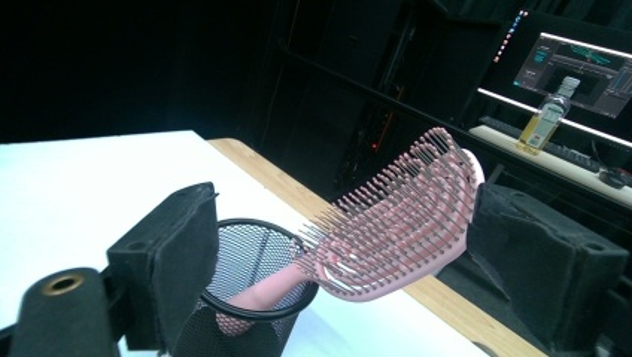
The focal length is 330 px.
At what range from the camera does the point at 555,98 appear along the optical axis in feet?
3.188

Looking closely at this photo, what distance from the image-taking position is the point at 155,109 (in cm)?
119.4

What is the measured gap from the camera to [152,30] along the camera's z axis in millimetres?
1050

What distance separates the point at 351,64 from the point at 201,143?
3.298ft

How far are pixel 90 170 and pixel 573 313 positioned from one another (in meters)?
0.465

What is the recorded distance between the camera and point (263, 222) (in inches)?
9.79

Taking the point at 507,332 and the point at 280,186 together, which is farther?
the point at 280,186

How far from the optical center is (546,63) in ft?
4.009

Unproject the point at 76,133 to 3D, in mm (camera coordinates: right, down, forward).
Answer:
(-780, -148, 1050)

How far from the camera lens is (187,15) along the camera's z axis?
1.102 m

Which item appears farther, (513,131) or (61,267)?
(513,131)

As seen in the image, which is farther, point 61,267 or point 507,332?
point 507,332

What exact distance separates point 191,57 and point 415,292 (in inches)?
44.63

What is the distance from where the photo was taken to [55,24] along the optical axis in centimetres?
87.4

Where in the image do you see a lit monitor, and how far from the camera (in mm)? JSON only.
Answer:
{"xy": [589, 63], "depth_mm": 1157}

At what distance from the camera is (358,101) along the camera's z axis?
1.357 m

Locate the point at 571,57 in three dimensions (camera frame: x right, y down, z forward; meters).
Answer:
(0.939, -0.445, 1.179)

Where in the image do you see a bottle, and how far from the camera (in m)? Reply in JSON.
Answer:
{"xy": [546, 113], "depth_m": 0.982}

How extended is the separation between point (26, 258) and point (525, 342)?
1.769 ft
